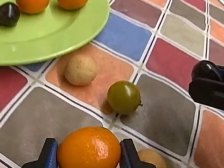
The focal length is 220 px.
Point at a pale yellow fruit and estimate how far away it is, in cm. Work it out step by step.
Pixel: (80, 70)
Endpoints: (63, 69), (97, 70)
Size in pixels = sqrt((97 - 63)^2 + (70 - 69)^2) = 34 px
Actual size: about 2.9 cm
Depth = focal length * actual size / size in pixels = 220 * 2.9 / 34 = 18.8 cm
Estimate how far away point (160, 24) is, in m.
0.284
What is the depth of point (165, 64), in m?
0.236
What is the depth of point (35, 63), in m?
0.200
